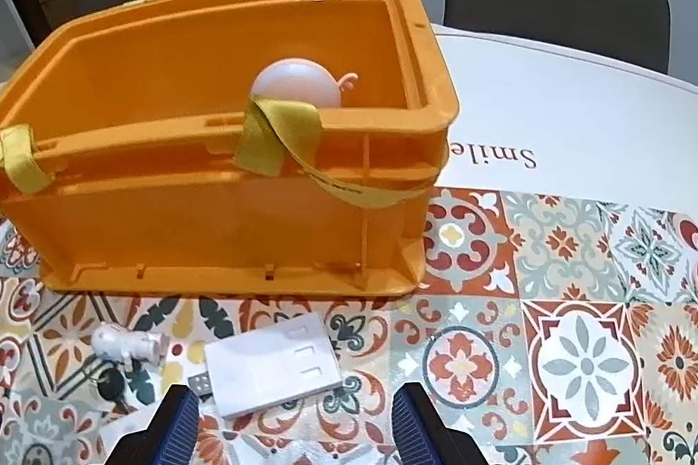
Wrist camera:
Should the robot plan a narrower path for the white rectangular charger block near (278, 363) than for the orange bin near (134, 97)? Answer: Yes.
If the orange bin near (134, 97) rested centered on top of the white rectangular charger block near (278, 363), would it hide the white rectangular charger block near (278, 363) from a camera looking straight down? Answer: Yes.
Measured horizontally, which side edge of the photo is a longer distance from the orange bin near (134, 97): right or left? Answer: Right.
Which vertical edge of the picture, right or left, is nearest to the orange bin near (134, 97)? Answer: Left.
